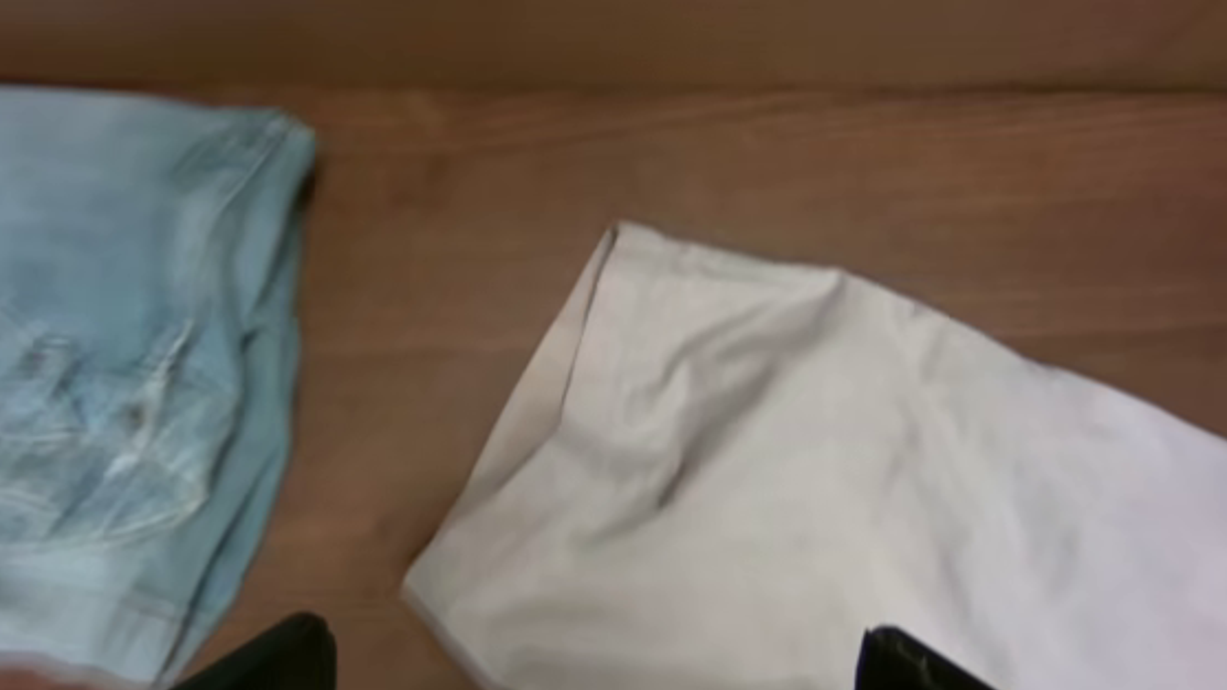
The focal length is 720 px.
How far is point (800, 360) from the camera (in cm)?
40.1
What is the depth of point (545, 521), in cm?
37.5
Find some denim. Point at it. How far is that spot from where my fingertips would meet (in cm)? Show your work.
Where the fingertips would meet: at (593, 651), depth: about 9.5 cm
Denim: at (95, 208), depth: about 34.2 cm
Forward = object depth - fingertip depth = 34.2 - 9.5 = 24.7 cm
Right of the fingertips: about -24.3 cm
Down from the fingertips: about -12.5 cm
Distance = sqrt(forward^2 + right^2 + down^2) = sqrt(24.7^2 + (-24.3)^2 + (-12.5)^2) = 36.8 cm
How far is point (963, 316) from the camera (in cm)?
41.5
